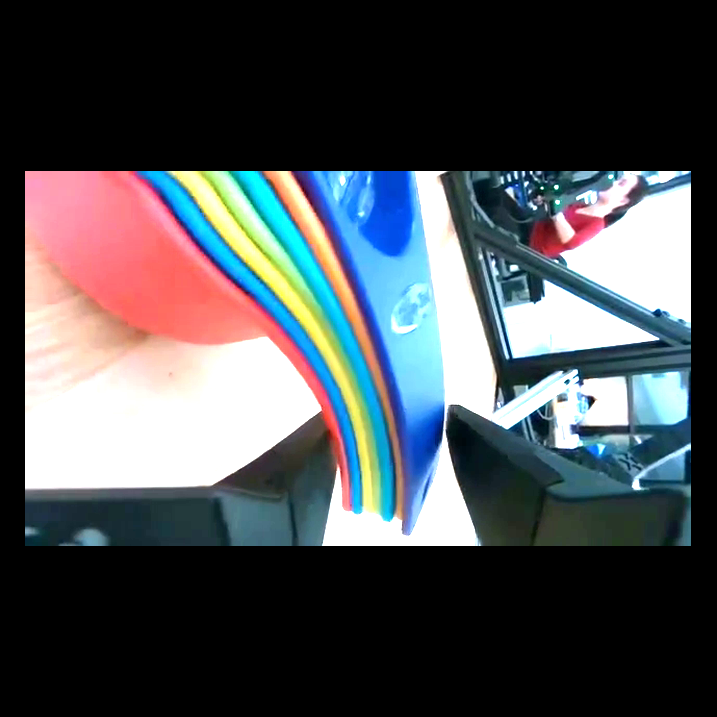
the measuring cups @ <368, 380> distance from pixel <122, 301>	6.2 cm
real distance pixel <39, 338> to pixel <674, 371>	56.7 cm
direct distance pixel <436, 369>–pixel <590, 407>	427.1 cm
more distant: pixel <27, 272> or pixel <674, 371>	Pixel <674, 371>
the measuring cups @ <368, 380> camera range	6.9 cm
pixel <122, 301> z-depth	7.9 cm
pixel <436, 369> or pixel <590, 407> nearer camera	Pixel <436, 369>
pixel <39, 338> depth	7.7 cm
